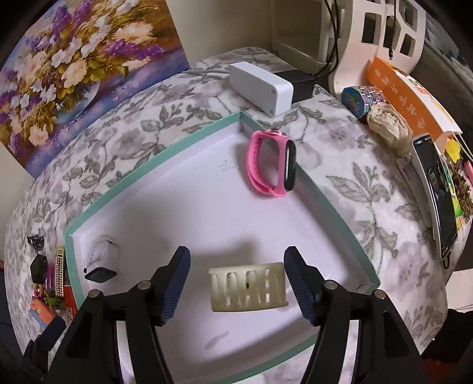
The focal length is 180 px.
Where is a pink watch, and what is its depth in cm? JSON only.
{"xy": [286, 163], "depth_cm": 14.4}
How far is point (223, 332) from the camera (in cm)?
13.4
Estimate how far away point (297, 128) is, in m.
0.210
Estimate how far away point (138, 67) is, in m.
0.265
